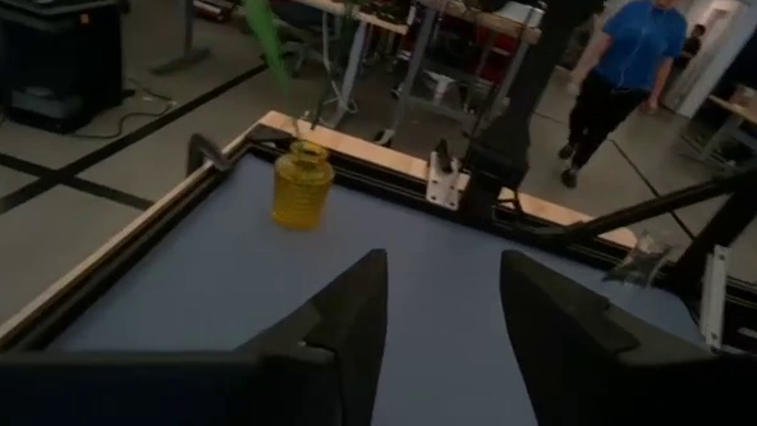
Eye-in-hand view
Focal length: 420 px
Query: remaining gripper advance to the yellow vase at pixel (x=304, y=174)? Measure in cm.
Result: 37.9 cm forward.
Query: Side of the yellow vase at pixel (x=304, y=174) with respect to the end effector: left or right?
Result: The answer is left.
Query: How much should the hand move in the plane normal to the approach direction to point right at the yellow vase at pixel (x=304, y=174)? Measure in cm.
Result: You'd move 14.0 cm left and 8.6 cm down.
